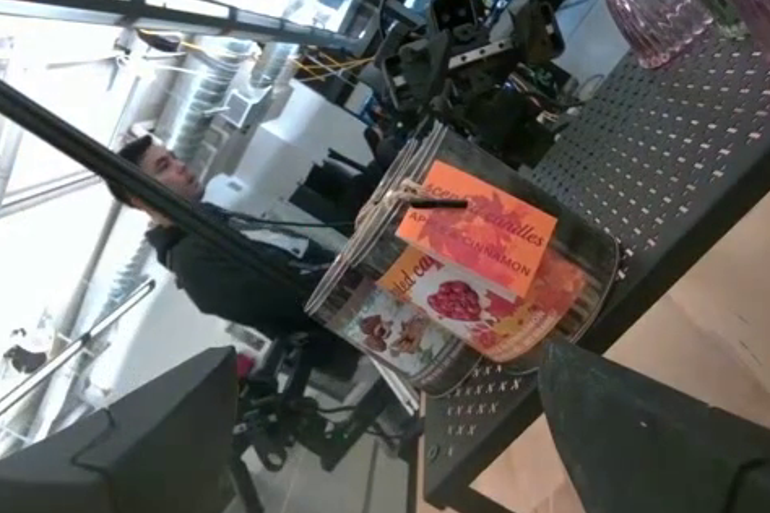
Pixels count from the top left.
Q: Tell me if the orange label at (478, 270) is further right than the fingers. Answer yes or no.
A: Yes.
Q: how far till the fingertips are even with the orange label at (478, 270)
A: 8.7 cm from the fingertips.
